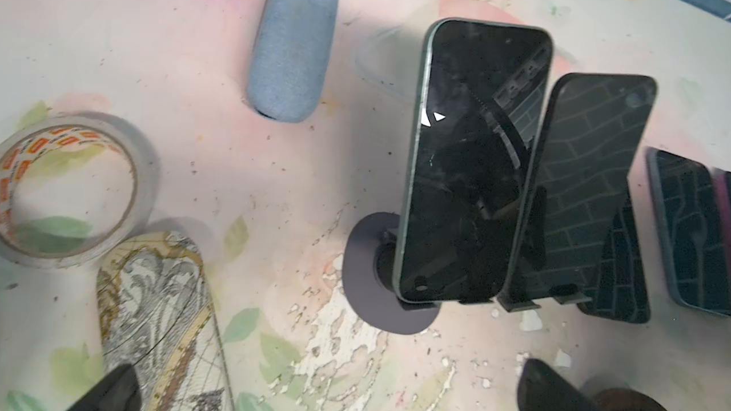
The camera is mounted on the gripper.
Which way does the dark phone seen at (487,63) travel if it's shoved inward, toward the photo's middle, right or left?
left
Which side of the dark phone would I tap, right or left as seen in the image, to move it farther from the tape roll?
left
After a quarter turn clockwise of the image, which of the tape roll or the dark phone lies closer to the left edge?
the tape roll
